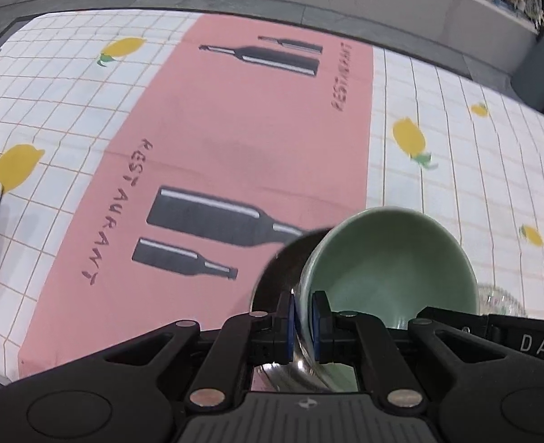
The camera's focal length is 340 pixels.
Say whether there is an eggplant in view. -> No, there isn't.
between the pale green bowl at (389,261) and point (147,46) which is further from camera -> Point (147,46).
Order the checked lemon tablecloth at (486,144) and point (418,25) by distance to the camera: which is closest? -> The checked lemon tablecloth at (486,144).
From where this photo was taken, how far away is the pink runner at (234,135)? -> 361 mm.
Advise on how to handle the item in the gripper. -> Grip the rim firmly but gently.
the depth at point (125,193)? -> 315 mm.
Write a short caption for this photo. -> A gripper holds a tilted bowl over a table with a patterned cloth.
